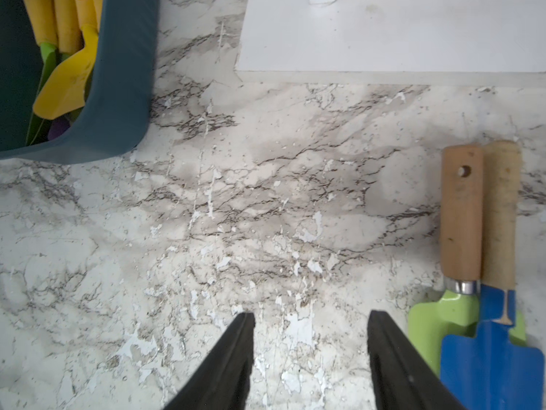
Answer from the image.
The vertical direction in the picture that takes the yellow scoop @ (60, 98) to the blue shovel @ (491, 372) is down.
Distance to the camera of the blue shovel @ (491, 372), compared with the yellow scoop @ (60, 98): closer.
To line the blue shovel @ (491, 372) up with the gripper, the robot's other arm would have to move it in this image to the left.
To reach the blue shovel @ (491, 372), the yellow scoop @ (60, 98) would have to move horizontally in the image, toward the right.
